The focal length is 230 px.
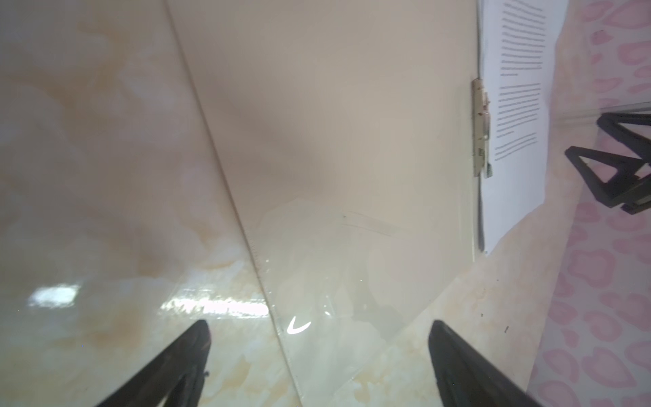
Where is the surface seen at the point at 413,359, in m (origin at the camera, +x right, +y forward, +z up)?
(0.106, 0.253, -0.162)

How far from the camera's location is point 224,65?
11.7 centimetres

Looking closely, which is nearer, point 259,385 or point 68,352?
point 68,352

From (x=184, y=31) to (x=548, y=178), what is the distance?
59.6cm

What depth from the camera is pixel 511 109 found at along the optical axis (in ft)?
0.99

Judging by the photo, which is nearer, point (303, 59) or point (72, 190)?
point (72, 190)

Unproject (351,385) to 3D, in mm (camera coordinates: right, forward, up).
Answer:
(29, 204, -152)

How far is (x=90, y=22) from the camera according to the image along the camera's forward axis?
0.09 metres

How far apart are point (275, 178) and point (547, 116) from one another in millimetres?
491

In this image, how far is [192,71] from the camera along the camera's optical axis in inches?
4.34

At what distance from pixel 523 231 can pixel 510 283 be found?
0.281 feet

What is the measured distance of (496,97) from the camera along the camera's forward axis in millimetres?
273

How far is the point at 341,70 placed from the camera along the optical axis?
0.503ft

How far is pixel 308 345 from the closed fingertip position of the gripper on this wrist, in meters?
0.09

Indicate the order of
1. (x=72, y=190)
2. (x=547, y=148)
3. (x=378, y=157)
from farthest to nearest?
(x=547, y=148)
(x=378, y=157)
(x=72, y=190)

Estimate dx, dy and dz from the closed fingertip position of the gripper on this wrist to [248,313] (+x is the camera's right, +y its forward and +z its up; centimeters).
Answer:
(-4.3, 4.8, -1.4)

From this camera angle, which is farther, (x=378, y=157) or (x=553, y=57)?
(x=553, y=57)

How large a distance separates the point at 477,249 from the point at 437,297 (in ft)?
0.31

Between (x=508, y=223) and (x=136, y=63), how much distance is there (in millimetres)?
449

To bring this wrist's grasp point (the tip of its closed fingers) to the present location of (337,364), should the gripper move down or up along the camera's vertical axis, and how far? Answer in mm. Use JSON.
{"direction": "down", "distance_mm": 75}

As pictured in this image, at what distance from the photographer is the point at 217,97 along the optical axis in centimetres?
11.8

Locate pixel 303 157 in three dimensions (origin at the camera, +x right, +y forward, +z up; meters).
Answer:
(-0.010, 0.148, 0.027)

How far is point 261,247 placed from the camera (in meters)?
0.14

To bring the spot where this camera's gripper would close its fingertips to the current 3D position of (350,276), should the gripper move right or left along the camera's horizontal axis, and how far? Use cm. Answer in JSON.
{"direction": "right", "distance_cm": 2.7}

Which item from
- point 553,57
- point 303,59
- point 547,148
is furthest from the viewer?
point 547,148

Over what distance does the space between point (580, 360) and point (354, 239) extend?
0.77 m

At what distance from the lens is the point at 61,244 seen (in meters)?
0.09
